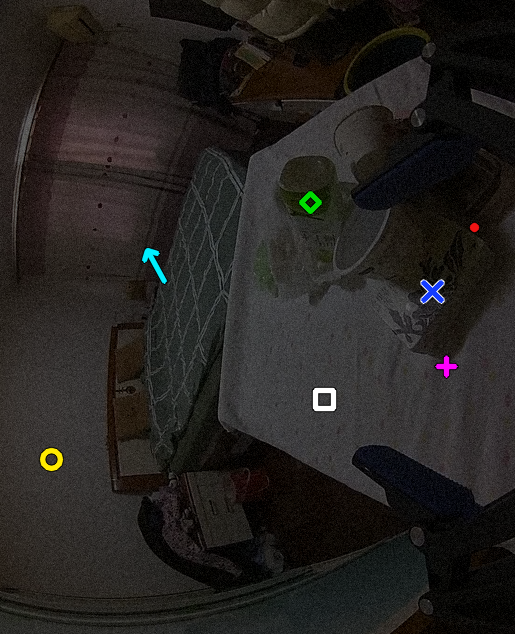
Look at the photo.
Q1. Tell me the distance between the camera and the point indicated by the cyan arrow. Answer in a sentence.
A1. Its depth is about 333.1 cm.

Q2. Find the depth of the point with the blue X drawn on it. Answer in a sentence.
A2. The depth is 21.6 cm.

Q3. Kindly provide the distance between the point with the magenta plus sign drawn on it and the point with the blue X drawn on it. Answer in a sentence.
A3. It's about 7.2 cm.

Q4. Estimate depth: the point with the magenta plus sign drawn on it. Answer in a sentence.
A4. The camera is 22.2 cm from the point with the magenta plus sign drawn on it.

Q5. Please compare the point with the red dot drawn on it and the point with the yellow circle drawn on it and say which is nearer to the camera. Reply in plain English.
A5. Looks like the point with the red dot drawn on it.

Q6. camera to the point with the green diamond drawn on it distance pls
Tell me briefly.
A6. Close to 24.6 cm.

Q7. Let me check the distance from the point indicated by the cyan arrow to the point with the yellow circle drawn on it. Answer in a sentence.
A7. They're about 257.5 cm apart.

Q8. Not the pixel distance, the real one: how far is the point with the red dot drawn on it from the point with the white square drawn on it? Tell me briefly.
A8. About 27.7 cm, straight-line.

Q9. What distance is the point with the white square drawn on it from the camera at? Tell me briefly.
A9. Roughly 36.3 cm.

